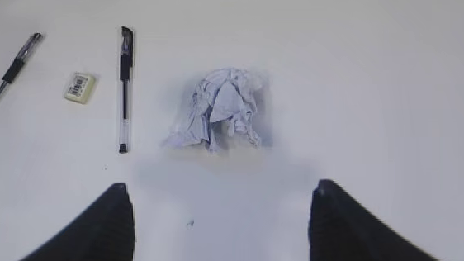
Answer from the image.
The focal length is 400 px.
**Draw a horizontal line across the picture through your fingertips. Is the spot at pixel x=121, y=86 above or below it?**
above

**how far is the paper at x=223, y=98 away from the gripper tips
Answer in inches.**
10 inches

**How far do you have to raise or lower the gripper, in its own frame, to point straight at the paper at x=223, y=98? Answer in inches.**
down by 3 inches

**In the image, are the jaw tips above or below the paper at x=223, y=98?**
below

